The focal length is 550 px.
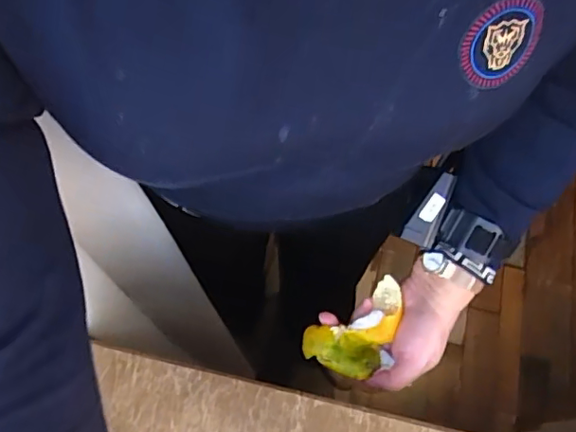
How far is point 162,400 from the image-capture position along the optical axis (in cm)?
45.7

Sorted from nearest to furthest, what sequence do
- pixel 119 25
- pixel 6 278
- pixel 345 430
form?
pixel 119 25, pixel 6 278, pixel 345 430

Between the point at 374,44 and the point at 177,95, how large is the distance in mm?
90

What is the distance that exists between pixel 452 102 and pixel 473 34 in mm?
35

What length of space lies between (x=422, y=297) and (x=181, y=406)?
0.23 metres

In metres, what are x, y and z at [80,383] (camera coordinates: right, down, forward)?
(-0.120, 0.096, 0.315)

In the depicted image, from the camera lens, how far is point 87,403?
32.0cm

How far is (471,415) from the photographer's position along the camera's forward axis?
126.2 centimetres

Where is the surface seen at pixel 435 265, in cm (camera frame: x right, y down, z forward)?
(13.3, 4.5, 49.2)

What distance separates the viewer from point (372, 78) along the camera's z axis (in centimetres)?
25.3

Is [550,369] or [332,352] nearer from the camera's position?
[332,352]

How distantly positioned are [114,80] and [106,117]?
22 millimetres

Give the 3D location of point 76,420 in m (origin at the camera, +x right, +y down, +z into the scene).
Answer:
(-0.120, 0.116, 0.310)

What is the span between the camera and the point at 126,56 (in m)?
0.22

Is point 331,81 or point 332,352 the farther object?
point 332,352

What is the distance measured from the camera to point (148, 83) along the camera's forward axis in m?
0.23

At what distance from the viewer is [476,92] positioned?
0.852 feet

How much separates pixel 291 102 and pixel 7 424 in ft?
0.72

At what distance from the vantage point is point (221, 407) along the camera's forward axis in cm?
45.4

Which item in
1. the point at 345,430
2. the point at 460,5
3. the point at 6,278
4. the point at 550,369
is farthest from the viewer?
the point at 550,369

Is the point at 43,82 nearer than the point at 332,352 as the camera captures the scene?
Yes

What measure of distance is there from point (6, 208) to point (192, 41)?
4.57 inches

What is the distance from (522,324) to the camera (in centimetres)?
139.9
